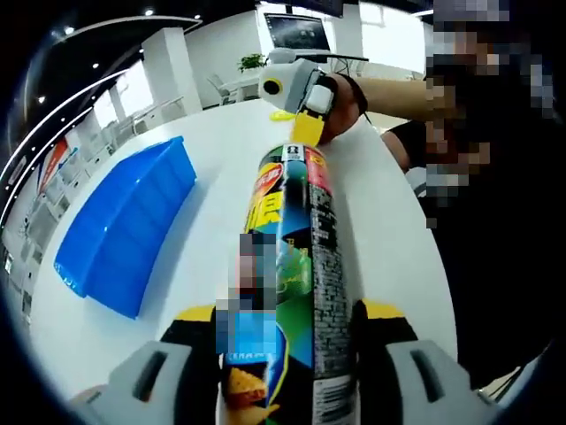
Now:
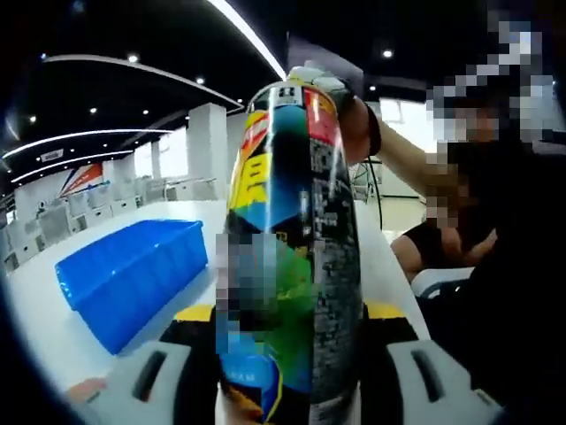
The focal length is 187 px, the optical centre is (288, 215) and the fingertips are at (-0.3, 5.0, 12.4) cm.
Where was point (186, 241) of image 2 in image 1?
[168, 162]
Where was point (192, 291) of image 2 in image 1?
[186, 215]
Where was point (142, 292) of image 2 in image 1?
[139, 237]
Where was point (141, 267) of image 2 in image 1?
[130, 211]
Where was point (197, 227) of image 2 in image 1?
[177, 144]
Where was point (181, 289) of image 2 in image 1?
[176, 213]
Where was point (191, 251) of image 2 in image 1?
[176, 173]
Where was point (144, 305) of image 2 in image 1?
[145, 249]
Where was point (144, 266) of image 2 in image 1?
[133, 208]
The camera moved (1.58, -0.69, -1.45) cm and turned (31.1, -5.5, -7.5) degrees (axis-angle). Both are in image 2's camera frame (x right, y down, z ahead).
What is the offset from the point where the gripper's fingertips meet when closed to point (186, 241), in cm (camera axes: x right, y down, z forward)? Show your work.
In image 1: (168, 162)
Lens distortion: too large to triangulate
Estimated depth ≈ 22.4 cm
Right of the camera ≈ -13.9 cm
Down from the camera ≈ 3.5 cm
From the fingertips = (right, down, depth) - fingertips = (-13.9, 3.5, 22.4) - (-0.3, 5.0, 12.4) = (-13.6, -1.5, 10.0) cm
If I closed now, would that point be between the fingertips? no
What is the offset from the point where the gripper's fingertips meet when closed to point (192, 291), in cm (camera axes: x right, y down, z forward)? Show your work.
In image 1: (186, 215)
Lens distortion: too large to triangulate
Estimated depth ≈ 21.0 cm
Right of the camera ≈ -12.9 cm
Down from the camera ≈ 10.1 cm
From the fingertips = (right, down, depth) - fingertips = (-12.9, 10.1, 21.0) - (-0.3, 5.0, 12.4) = (-12.6, 5.1, 8.6) cm
If I closed now, would that point be between the fingertips? no
